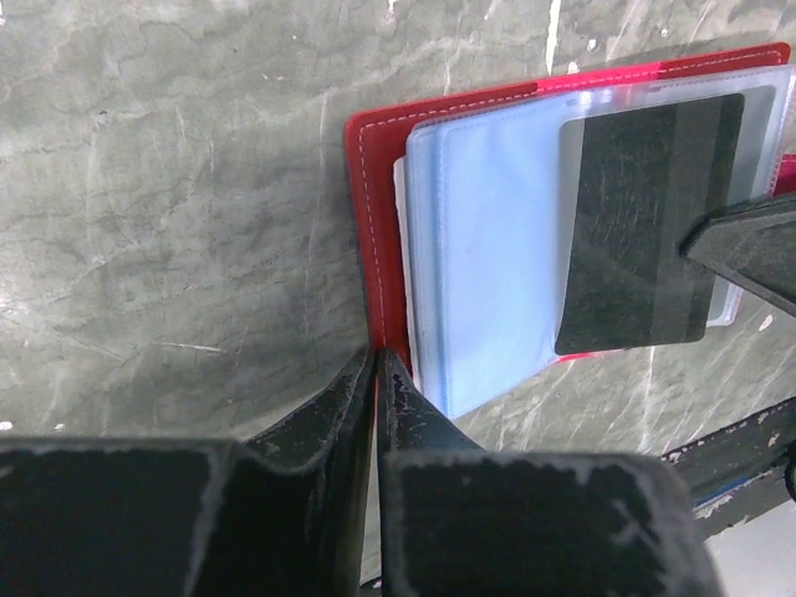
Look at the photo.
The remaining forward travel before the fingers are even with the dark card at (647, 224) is 3.9 cm.
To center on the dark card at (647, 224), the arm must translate right.
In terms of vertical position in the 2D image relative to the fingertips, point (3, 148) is further up.
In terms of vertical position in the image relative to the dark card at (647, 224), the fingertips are further down.
